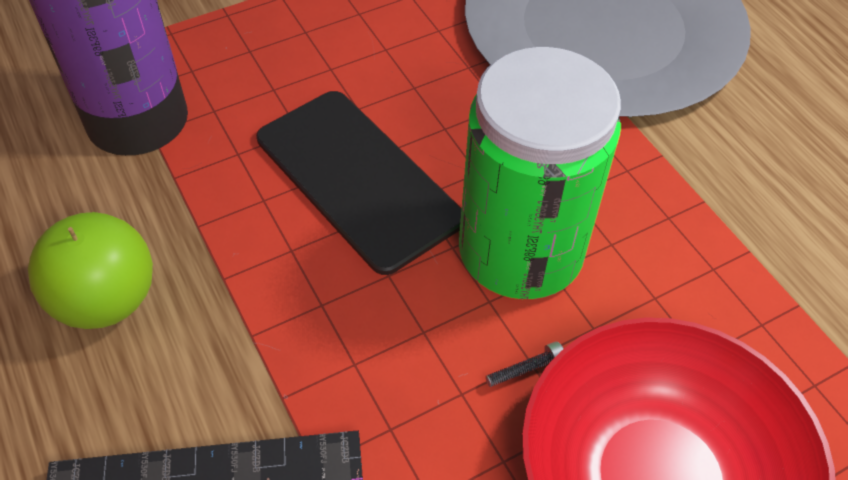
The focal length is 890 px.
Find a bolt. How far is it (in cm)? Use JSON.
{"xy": [525, 365], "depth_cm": 54.4}
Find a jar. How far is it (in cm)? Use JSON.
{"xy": [536, 169], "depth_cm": 47.8}
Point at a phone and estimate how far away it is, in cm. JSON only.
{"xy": [361, 181], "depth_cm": 63.1}
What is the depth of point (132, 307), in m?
0.548
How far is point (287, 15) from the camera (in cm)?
74.4
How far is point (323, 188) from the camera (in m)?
0.626
